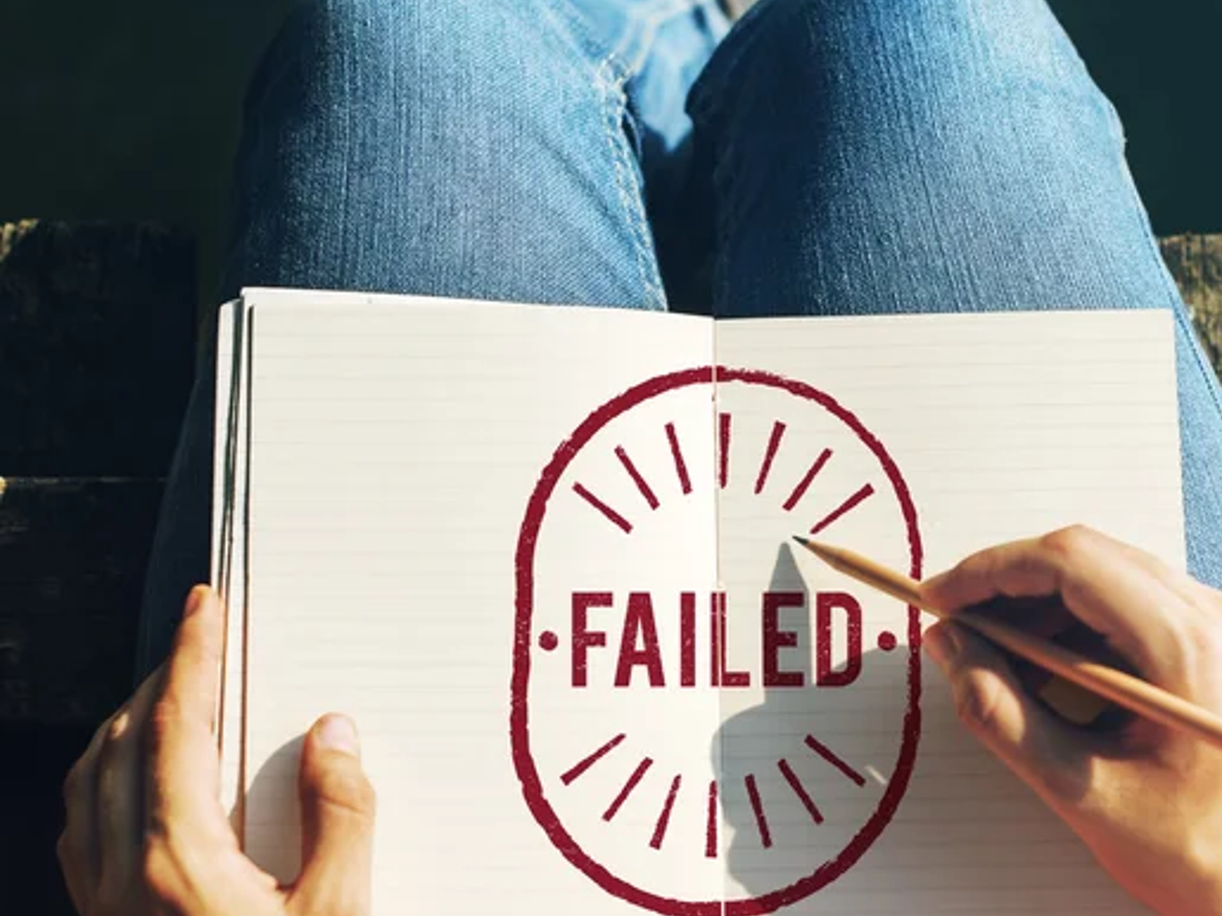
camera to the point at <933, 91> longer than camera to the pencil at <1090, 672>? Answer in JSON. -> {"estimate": true}
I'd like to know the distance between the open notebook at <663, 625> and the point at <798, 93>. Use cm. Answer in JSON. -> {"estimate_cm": 20.1}
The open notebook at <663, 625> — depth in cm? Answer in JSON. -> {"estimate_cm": 67.6}
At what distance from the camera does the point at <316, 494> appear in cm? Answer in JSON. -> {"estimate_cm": 68.0}
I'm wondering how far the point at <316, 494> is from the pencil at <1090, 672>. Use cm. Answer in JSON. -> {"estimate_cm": 23.8}
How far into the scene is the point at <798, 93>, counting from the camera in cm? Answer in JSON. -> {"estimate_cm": 77.0}
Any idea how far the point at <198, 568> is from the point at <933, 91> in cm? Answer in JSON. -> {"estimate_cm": 28.7}
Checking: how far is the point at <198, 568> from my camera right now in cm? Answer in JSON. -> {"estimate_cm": 68.7}
